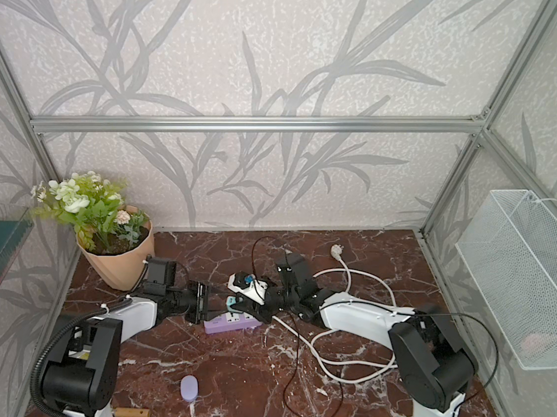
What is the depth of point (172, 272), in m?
0.811
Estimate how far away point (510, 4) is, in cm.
77.5
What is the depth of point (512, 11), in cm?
78.4
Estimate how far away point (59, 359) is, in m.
0.508
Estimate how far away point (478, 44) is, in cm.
83.5
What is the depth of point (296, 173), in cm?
111.5
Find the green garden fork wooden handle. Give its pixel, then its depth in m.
(130, 413), 0.832 m
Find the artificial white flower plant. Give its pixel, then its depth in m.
(92, 204), 0.887 m
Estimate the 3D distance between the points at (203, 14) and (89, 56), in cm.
28.4
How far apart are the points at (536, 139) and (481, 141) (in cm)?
14.7
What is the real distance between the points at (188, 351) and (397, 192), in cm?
81.3
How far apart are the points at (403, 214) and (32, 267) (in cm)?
116.4
